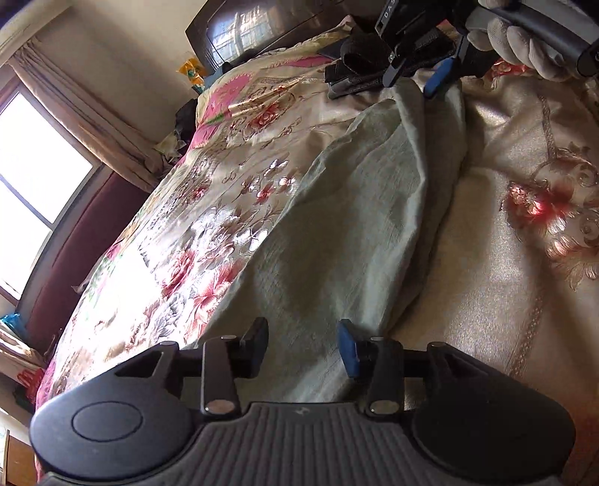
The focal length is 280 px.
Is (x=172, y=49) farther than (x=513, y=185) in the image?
Yes

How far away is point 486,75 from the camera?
0.759 ft

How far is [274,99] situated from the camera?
25.95 inches

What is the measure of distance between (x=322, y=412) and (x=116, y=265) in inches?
36.44

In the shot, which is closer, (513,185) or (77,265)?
(513,185)

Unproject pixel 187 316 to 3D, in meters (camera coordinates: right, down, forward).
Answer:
(-0.130, 0.066, 0.300)

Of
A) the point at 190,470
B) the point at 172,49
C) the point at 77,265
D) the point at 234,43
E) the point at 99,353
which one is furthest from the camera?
the point at 77,265

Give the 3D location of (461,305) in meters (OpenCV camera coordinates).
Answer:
(0.086, 0.024, 0.130)

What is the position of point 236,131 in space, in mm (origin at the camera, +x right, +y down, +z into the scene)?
(-183, -364, 723)

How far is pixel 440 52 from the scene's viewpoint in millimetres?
307

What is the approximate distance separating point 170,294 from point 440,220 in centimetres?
36.0

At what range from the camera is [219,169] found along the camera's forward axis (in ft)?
2.057

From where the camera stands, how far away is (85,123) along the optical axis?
57.28 inches

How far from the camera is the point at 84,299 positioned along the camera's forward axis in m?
0.906

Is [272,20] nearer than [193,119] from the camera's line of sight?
Yes

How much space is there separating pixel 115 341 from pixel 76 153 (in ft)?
7.212

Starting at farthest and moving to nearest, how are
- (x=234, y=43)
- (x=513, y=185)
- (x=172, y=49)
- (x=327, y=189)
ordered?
(x=172, y=49)
(x=234, y=43)
(x=327, y=189)
(x=513, y=185)

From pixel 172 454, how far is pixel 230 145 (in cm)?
76.6

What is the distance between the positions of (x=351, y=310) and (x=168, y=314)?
282 millimetres

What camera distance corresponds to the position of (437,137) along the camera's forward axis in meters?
0.191

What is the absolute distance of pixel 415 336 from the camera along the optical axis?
13.7 centimetres

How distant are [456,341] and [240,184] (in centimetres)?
41.0

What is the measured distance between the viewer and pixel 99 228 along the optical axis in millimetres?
1673
